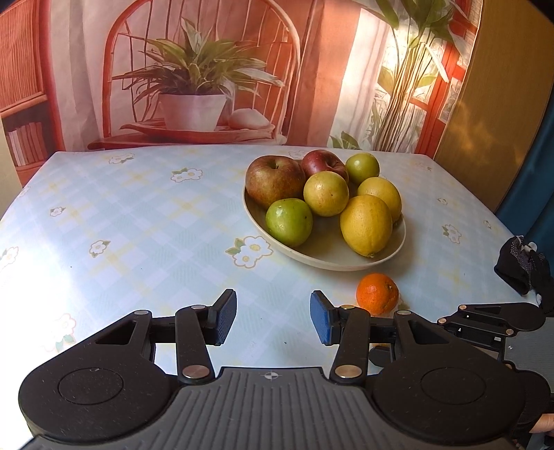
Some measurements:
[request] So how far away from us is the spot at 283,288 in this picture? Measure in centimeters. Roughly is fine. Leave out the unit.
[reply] 23
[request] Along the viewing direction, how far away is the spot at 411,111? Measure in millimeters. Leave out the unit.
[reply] 567
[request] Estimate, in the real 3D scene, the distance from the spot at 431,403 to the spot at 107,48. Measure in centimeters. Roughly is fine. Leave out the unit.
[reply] 61
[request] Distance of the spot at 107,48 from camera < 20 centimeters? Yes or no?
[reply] No.
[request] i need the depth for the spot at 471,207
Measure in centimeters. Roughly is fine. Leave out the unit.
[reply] 41
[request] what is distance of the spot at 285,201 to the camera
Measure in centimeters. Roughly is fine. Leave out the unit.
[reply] 24
